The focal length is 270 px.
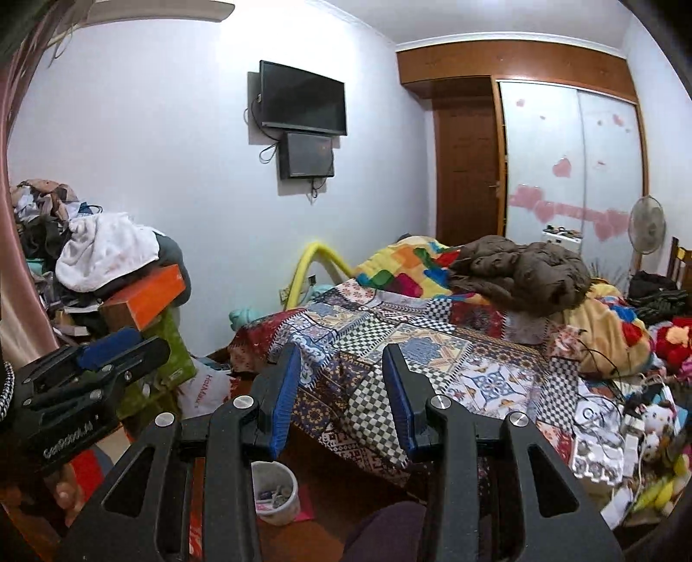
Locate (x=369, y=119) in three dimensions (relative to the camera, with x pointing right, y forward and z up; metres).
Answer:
(0.264, 1.936, 1.412)

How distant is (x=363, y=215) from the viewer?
2133 mm

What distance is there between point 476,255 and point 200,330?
139.3 centimetres

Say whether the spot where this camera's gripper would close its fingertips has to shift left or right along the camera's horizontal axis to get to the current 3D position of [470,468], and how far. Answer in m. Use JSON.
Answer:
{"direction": "right", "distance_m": 0.033}

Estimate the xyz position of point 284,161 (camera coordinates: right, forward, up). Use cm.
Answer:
(-31.0, 140.2, 72.3)

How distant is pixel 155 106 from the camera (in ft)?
2.640

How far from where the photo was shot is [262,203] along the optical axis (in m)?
1.428

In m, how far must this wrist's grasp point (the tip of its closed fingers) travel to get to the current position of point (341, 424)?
0.557

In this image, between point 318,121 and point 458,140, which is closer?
point 318,121

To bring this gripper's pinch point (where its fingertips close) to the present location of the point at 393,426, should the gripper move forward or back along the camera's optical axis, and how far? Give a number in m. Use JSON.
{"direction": "forward", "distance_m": 0.406}

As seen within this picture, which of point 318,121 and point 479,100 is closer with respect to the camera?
point 318,121

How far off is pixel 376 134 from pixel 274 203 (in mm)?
1226

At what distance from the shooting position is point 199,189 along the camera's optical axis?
1.131m

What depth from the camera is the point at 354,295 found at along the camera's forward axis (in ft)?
3.792

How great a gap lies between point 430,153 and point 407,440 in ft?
11.188

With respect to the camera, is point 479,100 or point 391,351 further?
point 479,100

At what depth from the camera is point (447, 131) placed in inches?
102.64

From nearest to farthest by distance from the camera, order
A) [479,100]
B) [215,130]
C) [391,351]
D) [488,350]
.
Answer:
[391,351] → [488,350] → [215,130] → [479,100]

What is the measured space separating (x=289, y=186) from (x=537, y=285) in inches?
55.52

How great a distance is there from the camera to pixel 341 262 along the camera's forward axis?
1927mm

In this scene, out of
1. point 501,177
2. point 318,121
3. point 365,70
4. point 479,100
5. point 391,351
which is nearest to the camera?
point 391,351

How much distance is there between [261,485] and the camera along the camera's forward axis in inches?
26.14

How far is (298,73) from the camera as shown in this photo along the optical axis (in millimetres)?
1230

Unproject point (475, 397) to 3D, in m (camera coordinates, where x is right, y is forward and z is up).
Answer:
(0.306, 0.502, -0.249)

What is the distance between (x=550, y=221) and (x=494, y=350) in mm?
1927

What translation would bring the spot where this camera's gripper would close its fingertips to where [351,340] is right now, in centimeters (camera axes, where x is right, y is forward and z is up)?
(3.9, 65.3, -12.5)

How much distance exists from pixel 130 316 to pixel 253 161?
1.094 meters
